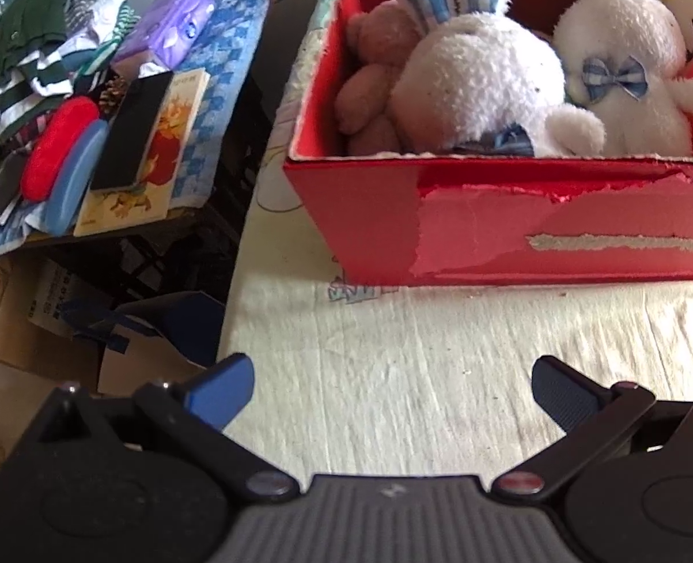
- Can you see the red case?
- yes
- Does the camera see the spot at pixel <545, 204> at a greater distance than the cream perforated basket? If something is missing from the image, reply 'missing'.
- missing
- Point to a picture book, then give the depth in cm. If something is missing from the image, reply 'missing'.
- <153, 158>, 42.9 centimeters
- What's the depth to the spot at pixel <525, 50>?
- The camera sees the spot at pixel <525, 50> at a depth of 15.4 centimeters.
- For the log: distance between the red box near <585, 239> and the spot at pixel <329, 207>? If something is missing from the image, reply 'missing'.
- The distance of the red box near <585, 239> from the spot at pixel <329, 207> is about 13.1 centimeters.
